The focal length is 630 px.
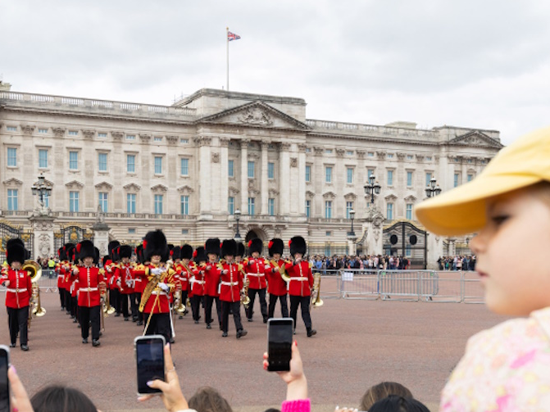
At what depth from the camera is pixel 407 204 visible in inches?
2527

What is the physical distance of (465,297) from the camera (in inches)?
784

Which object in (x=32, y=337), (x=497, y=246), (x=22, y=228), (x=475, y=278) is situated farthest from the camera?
(x=22, y=228)

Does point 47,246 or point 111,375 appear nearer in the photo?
point 111,375

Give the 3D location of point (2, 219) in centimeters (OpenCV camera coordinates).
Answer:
(-2071, 106, 4736)

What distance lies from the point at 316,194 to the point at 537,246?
194 feet

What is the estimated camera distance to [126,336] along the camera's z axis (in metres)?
12.3

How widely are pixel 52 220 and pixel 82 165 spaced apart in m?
17.1

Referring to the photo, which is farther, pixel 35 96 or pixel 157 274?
pixel 35 96

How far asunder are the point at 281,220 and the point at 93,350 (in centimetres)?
4625

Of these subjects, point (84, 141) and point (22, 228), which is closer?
point (22, 228)

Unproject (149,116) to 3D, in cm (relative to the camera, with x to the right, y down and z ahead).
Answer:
(-1068, -758, 5348)

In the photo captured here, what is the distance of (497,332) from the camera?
1.00m

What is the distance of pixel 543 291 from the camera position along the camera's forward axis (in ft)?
3.64

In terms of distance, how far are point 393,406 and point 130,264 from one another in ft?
44.1

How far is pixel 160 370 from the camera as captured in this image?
2.87m

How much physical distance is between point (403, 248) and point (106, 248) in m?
18.5

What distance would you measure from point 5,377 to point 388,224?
54571mm

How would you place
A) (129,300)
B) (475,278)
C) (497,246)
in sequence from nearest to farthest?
(497,246), (129,300), (475,278)

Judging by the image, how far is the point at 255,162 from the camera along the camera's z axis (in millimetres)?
56725

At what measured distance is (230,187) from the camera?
183ft

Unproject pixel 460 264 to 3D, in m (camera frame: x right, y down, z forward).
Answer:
(12.98, 4.16, 44.61)

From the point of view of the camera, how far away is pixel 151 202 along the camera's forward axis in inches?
2119
